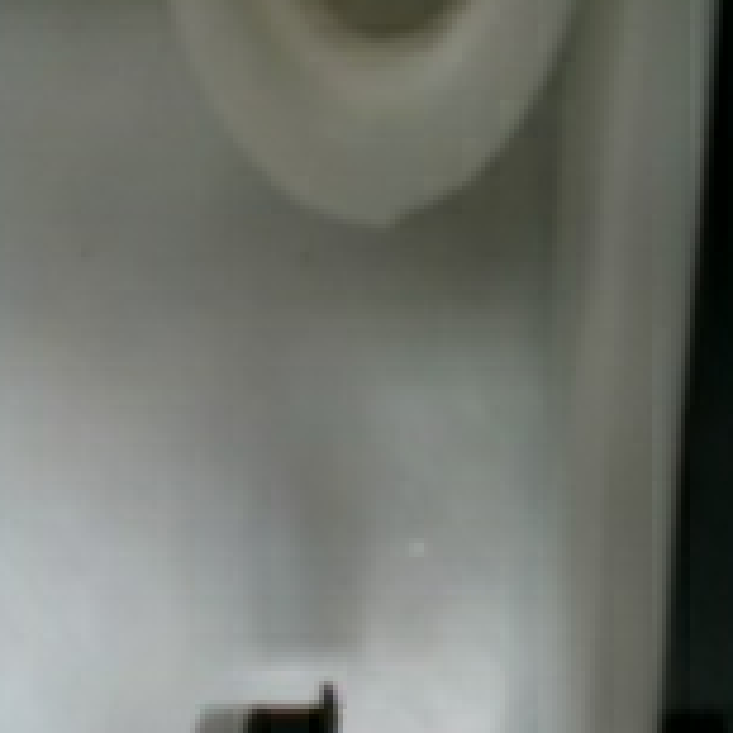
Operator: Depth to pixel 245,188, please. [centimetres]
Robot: 8.8cm
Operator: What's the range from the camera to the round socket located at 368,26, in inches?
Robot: 2.9in
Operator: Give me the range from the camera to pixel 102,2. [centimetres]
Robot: 8.5cm
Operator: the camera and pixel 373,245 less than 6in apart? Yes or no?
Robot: yes
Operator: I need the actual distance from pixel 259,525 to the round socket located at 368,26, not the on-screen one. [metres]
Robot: 0.039m
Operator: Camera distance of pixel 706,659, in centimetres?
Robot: 8.5cm
